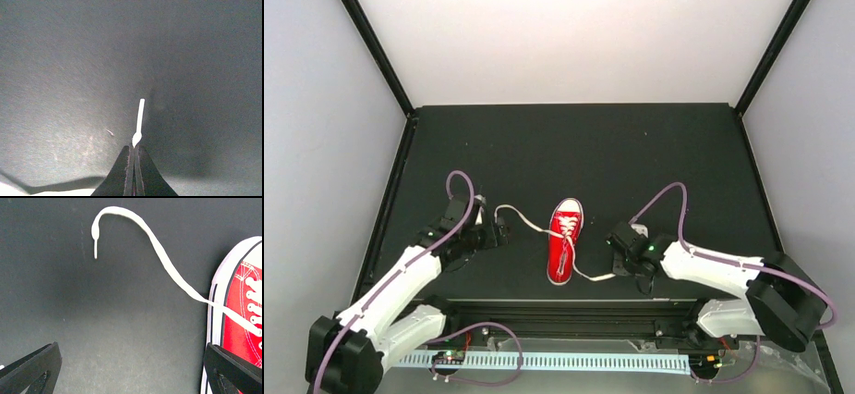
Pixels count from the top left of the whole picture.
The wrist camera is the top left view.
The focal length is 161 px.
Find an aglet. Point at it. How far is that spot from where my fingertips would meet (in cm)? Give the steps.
Where the fingertips would meet: pixel (134, 154), depth ≈ 9.6 cm
Aglet: pixel (140, 112), depth ≈ 10.1 cm
Ahead = object depth - fingertip depth = 10.1 - 9.6 = 0.5 cm
Right of the fingertips ≈ 0.4 cm
Down from the fingertips ≈ -2.4 cm
Straight-line distance = sqrt(ahead^2 + right^2 + down^2) = sqrt(0.5^2 + 0.4^2 + (-2.4)^2) = 2.5 cm
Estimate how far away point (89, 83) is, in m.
0.104
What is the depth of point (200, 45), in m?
0.090
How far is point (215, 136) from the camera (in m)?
0.096
